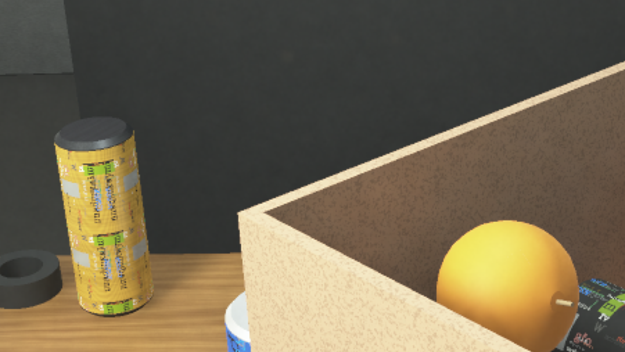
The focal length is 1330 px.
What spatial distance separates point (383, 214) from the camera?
0.75 metres

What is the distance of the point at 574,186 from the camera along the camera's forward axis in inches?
33.65

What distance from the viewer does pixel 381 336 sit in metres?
0.62

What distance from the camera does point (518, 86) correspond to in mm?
1326

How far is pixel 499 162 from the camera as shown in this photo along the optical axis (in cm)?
80.1

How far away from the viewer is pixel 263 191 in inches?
55.19

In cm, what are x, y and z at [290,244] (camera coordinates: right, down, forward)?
(-1.1, 3.4, 66.4)

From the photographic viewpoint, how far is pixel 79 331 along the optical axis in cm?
93.1

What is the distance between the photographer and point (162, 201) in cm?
141.8

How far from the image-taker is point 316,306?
0.66 meters
